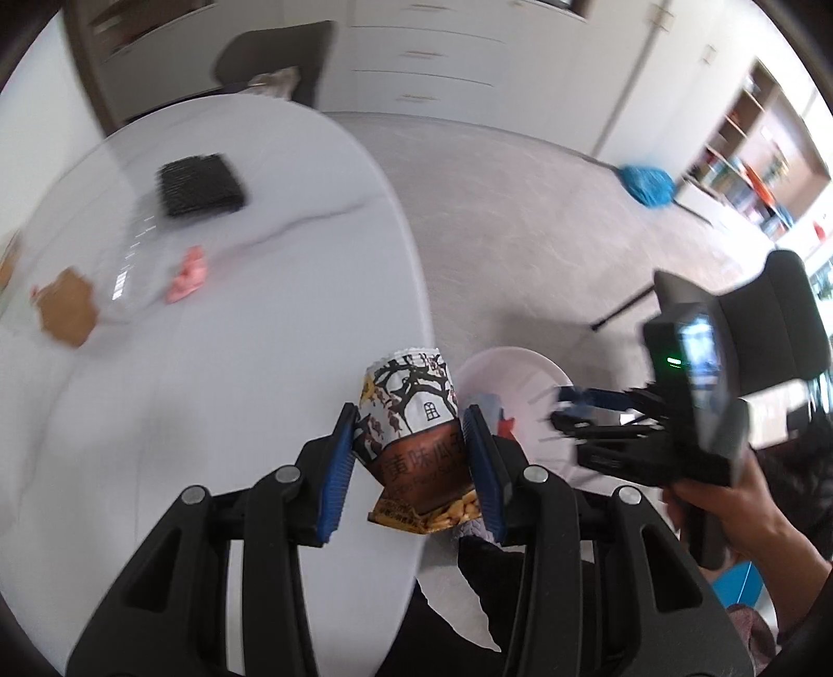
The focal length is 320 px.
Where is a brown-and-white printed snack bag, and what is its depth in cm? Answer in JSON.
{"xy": [411, 432], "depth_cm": 10.0}
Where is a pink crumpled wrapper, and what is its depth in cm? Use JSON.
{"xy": [188, 275], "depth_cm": 24.5}
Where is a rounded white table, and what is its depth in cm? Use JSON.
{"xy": [218, 364], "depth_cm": 23.2}
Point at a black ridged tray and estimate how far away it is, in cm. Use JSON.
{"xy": [202, 184], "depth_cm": 27.1}
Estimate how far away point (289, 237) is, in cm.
28.7
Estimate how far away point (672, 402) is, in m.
0.137
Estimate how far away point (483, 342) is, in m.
1.093
